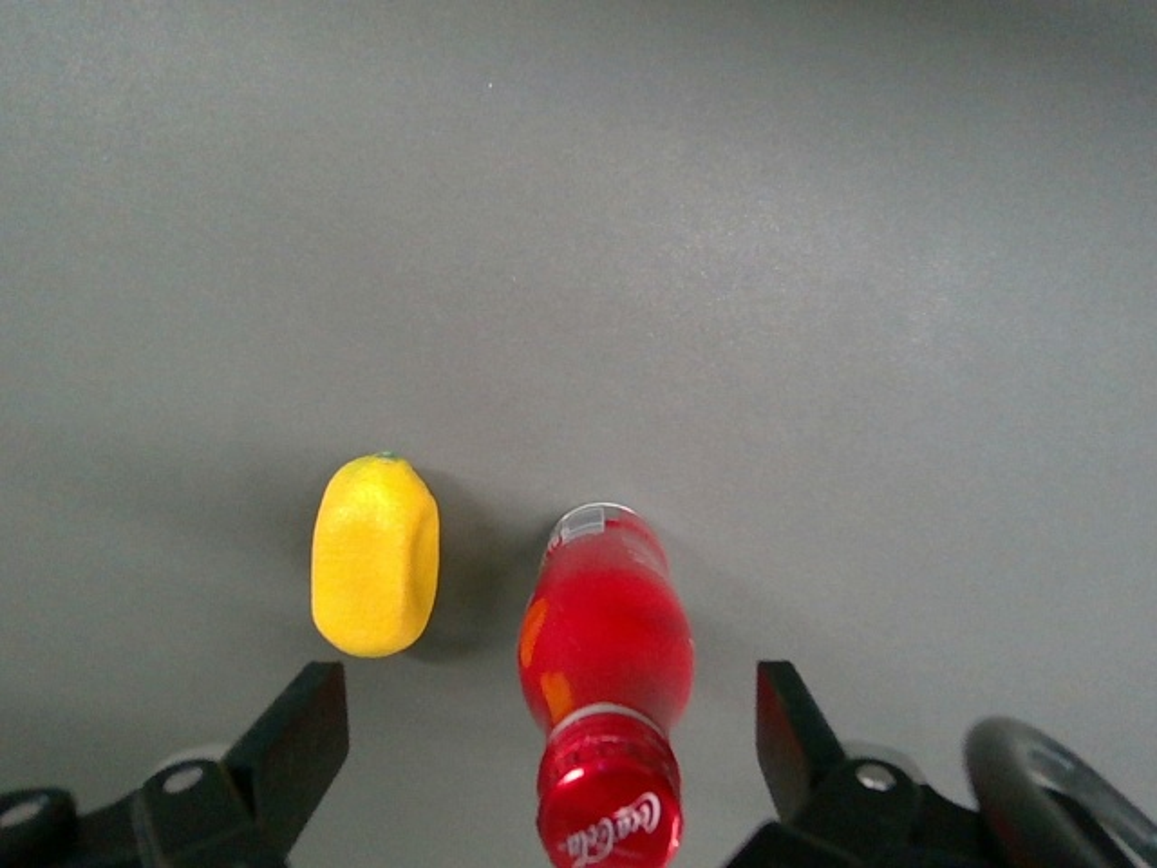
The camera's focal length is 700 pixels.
In terms of width, is the yellow lemon smaller than 1.3 inches?
Answer: Nope.
From where the camera sits, is the yellow lemon farther or closer than the bottle?
Answer: Farther.
To put the yellow lemon where the bottle is, should it go right or left in the photo?
Answer: Right.
